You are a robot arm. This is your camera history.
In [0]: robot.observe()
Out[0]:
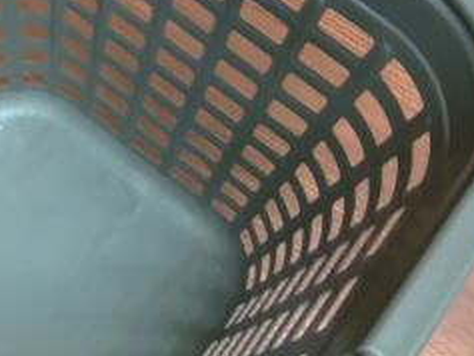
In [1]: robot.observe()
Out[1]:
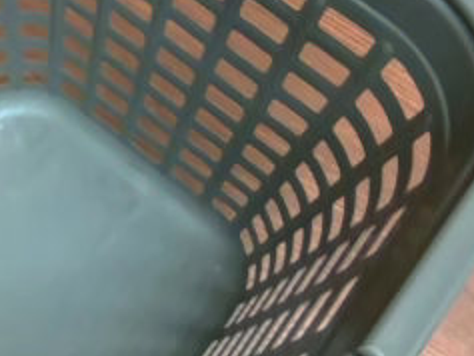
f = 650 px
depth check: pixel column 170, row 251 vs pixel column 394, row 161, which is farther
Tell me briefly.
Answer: Pixel column 170, row 251 is the more distant one.
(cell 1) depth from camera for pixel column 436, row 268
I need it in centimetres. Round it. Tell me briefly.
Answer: Looks like 20cm.
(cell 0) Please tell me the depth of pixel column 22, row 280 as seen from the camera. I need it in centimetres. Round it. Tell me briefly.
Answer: Somewhere near 42cm.
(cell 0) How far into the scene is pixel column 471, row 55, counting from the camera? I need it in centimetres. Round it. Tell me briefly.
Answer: About 25cm.
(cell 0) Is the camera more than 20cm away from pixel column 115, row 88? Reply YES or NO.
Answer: YES
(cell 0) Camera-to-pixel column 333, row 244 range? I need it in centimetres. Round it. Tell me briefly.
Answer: About 32cm.
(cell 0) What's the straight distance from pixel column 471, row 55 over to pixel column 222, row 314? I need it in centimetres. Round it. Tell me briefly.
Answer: They're about 25cm apart.
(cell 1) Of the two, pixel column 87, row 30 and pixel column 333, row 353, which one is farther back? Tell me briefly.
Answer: Pixel column 87, row 30 sits farther back.
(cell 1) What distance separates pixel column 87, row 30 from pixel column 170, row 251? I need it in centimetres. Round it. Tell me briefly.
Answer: It's about 16cm.
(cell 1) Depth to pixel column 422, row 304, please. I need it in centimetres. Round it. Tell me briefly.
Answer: 19cm, roughly.
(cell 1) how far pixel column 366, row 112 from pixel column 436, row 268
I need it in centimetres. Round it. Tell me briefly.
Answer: Somewhere around 14cm.
